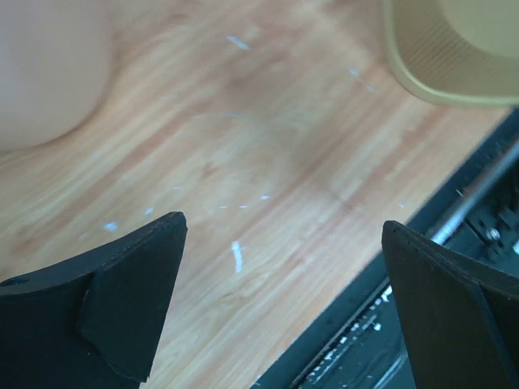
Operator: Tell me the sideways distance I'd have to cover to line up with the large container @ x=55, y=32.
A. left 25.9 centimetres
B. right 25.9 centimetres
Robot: A. left 25.9 centimetres
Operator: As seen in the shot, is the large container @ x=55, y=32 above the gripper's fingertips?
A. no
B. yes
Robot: B. yes
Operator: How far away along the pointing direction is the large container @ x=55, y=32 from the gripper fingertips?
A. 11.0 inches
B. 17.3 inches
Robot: A. 11.0 inches
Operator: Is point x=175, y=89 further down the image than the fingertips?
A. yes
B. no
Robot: B. no
